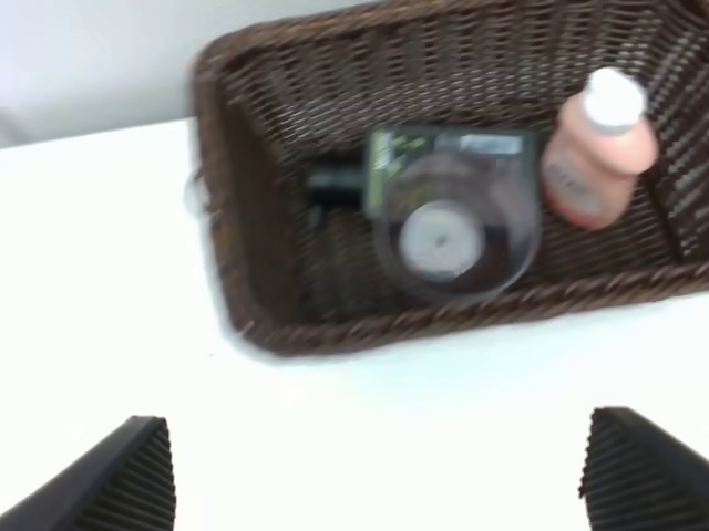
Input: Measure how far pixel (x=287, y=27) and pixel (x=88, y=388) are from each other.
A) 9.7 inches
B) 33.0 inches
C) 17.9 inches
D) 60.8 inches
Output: A) 9.7 inches
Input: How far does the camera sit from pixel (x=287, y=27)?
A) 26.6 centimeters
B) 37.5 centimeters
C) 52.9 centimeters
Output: B) 37.5 centimeters
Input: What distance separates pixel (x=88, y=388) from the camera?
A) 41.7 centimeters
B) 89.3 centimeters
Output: A) 41.7 centimeters
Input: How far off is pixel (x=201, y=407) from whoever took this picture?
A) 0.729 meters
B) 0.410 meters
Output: B) 0.410 meters
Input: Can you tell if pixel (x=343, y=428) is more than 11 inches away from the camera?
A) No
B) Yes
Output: B) Yes
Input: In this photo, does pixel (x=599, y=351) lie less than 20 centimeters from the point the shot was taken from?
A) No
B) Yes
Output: A) No
